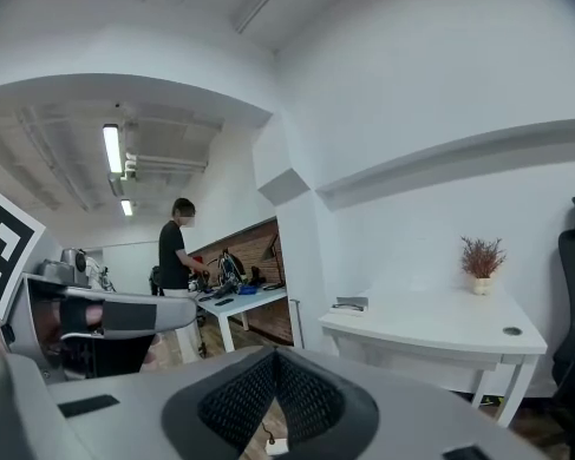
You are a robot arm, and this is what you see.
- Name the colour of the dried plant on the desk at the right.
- Reddish brown
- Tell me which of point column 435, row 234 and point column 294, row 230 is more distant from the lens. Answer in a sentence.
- Between point column 294, row 230 and point column 435, row 234, the one that lies farther from the camera is point column 294, row 230.
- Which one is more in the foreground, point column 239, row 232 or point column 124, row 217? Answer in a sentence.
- Of the two, point column 239, row 232 and point column 124, row 217, the one nearest the camera is point column 239, row 232.
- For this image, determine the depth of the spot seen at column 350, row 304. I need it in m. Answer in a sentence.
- The distance from the camera to the spot seen at column 350, row 304 is 0.75 metres.
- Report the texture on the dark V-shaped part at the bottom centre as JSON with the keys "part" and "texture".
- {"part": "dark V-shaped part", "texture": "mesh-like grid"}
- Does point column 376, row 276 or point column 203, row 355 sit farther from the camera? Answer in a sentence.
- Comparing point column 376, row 276 with point column 203, row 355, the object at greater depth is point column 203, row 355.
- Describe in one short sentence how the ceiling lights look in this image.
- The ceiling lights are switched on and look bright white.
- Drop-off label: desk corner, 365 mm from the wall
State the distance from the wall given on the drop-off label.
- 365 mm
